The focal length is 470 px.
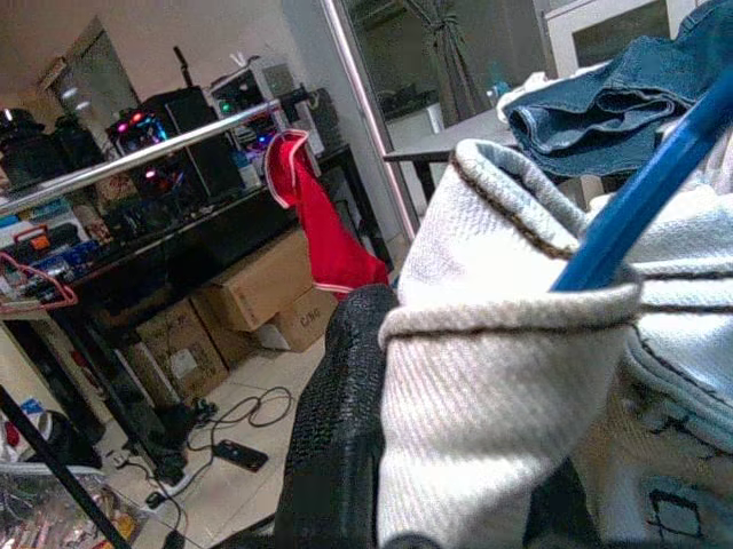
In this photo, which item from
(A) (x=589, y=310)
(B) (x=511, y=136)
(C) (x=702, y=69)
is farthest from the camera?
(B) (x=511, y=136)

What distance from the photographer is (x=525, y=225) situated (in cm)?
6.5

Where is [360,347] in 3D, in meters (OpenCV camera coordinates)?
(-0.002, 0.011, 0.069)

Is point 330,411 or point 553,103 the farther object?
point 553,103

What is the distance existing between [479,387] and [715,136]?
4.5 cm

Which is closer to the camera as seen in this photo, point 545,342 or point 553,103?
point 545,342

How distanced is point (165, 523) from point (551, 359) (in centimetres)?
141.4

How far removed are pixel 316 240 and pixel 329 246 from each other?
0.083 feet

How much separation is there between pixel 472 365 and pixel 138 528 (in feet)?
4.78

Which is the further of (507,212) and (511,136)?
(511,136)

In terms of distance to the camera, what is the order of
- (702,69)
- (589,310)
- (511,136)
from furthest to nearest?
1. (511,136)
2. (702,69)
3. (589,310)

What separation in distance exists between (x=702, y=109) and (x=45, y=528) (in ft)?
4.98

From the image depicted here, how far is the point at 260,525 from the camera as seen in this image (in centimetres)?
107.3

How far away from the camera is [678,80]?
0.51m

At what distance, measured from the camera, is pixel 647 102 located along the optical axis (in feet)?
1.64

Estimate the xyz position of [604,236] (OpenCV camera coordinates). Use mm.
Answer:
(31, -5, 61)

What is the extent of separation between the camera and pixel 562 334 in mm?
61

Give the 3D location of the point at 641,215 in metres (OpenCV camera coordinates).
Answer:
(0.036, -0.008, 0.061)

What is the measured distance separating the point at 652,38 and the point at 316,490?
0.69 metres

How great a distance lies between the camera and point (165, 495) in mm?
1262

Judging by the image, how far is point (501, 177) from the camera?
62 mm

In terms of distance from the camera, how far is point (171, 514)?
1218 millimetres

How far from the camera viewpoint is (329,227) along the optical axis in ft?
2.75
